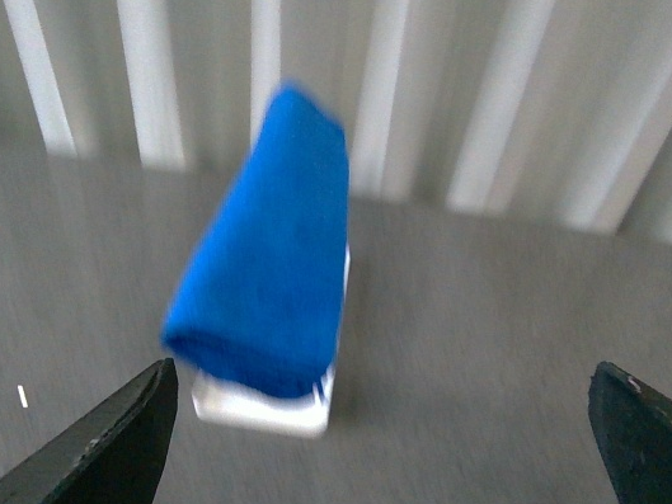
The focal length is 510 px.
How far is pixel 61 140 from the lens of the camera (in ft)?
2.116

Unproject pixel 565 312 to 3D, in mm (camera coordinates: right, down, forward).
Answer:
(239, 64, 525)

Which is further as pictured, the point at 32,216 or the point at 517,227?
the point at 517,227

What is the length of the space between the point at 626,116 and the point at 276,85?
1.436 feet

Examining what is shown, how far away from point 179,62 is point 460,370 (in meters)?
0.508

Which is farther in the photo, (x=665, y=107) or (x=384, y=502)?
(x=665, y=107)

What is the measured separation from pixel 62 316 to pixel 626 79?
26.38 inches

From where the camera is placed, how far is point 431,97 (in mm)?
646

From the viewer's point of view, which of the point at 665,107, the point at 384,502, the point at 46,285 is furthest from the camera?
the point at 665,107

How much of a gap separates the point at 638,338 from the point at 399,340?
255 mm

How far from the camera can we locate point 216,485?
0.332m

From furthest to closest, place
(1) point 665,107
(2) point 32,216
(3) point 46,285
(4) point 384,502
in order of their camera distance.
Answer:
1. (1) point 665,107
2. (2) point 32,216
3. (3) point 46,285
4. (4) point 384,502

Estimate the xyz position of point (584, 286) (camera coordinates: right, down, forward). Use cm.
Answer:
(27.9, 3.9, 56.6)

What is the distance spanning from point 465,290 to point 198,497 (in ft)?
1.077

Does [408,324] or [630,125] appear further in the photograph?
[630,125]

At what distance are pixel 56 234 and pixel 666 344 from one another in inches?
24.74

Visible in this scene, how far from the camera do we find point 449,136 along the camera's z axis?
693 mm

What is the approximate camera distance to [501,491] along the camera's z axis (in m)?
0.358

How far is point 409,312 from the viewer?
0.489 m

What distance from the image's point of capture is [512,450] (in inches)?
15.22

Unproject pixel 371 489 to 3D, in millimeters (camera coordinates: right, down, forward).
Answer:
(25, 165, 345)

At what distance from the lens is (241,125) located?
712 millimetres

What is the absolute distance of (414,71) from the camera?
624 millimetres
